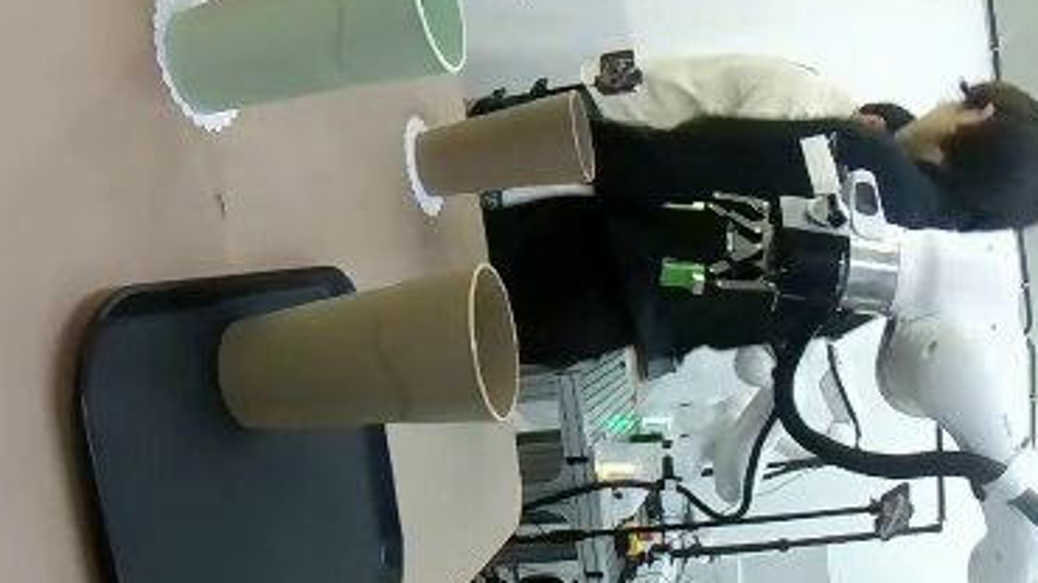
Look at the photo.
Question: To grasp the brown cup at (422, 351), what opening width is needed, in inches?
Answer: 2.7 inches, roughly.

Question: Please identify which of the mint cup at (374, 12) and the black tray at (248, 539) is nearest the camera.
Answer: The mint cup, it seems.

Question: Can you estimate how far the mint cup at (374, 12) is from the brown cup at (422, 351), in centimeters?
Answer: Around 18.1 centimeters.

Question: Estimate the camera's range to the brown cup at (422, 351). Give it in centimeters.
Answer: 51.8 centimeters.

